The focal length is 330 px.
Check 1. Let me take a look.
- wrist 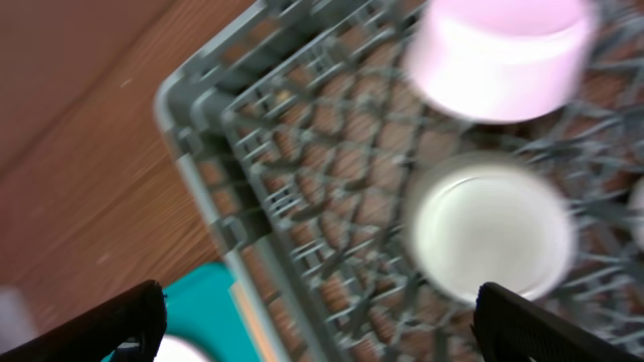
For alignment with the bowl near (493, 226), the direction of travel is right.
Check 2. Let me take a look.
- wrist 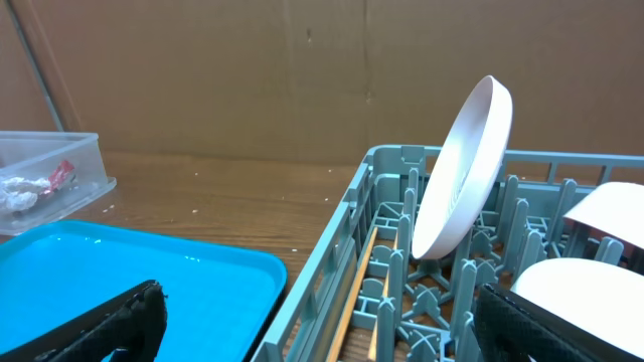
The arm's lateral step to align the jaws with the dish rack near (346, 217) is 1.0 inches to the right.
